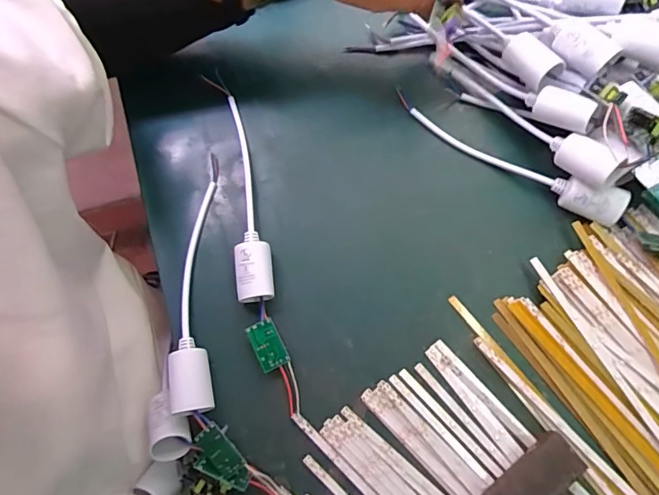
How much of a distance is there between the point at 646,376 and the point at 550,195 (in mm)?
154

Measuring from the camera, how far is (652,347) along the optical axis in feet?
1.142

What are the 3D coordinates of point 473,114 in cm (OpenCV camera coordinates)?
(12.7, -11.8, 41.3)

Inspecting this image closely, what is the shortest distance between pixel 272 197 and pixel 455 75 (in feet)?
0.636

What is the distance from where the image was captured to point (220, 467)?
0.318 metres

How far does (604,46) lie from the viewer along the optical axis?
0.354 meters

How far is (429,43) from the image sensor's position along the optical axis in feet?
1.395

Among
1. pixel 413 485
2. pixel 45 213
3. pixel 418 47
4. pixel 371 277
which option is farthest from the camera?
pixel 418 47

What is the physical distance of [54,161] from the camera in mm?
280

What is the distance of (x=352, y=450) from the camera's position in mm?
339

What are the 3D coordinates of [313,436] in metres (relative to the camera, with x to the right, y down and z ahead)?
(-0.011, 0.139, 0.341)

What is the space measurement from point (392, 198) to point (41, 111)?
25.3 cm

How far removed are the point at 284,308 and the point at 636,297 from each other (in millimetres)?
272

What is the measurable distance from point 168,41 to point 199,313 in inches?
8.94

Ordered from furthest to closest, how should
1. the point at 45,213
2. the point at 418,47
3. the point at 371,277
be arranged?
1. the point at 418,47
2. the point at 371,277
3. the point at 45,213

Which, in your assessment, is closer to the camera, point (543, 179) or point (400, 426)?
point (400, 426)

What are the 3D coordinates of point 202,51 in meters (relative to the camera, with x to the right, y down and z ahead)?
(-0.118, -0.181, 0.432)

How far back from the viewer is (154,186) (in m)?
0.397

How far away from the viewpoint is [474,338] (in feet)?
1.176

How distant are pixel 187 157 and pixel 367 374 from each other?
0.236 m

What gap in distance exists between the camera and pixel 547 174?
1.253 ft

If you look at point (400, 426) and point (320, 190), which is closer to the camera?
point (400, 426)

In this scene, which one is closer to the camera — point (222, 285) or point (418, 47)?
point (222, 285)
